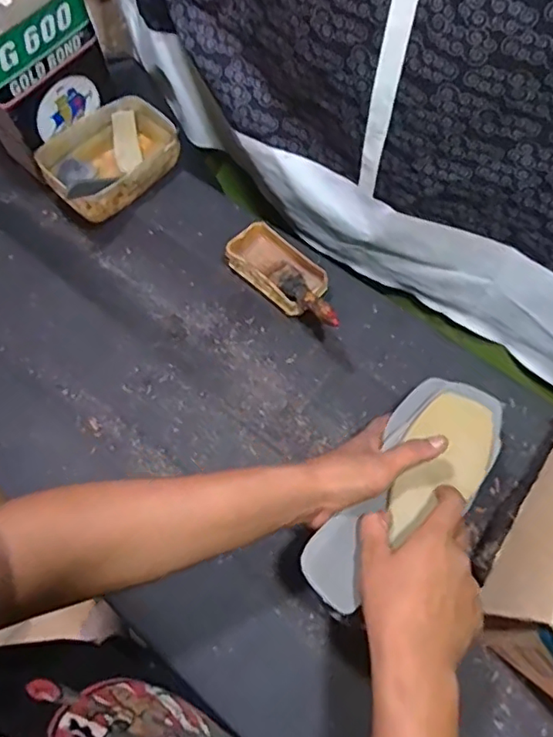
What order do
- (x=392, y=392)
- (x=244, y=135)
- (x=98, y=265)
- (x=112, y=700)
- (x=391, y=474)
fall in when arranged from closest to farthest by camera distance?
(x=112, y=700)
(x=391, y=474)
(x=392, y=392)
(x=98, y=265)
(x=244, y=135)

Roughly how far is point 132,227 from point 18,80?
237 mm

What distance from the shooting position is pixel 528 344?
96.7cm

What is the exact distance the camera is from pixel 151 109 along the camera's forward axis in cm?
80.9

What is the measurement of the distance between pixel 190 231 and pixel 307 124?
0.861 feet

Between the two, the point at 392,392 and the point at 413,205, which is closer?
the point at 392,392

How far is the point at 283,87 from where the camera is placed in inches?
32.09

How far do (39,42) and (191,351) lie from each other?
421 millimetres

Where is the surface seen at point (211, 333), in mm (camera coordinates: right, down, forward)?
(-86, -49, 748)

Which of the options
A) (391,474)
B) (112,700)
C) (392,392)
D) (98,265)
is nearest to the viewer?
(112,700)

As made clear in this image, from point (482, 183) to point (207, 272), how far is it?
0.389 metres

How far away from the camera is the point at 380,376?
0.699 m

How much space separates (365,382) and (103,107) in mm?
534

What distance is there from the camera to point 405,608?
17.07 inches

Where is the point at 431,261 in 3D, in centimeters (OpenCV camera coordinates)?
(25.5, -17.9, 93.1)

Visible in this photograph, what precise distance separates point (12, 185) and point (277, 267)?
45.4 centimetres

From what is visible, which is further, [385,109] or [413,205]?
[413,205]

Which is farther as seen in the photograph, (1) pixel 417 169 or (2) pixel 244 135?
(2) pixel 244 135

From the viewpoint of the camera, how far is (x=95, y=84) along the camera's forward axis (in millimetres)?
747

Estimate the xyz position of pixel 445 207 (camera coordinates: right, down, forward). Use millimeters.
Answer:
(244, -235, 808)

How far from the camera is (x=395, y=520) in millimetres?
531

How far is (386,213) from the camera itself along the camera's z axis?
2.915ft

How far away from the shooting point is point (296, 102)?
82.7cm
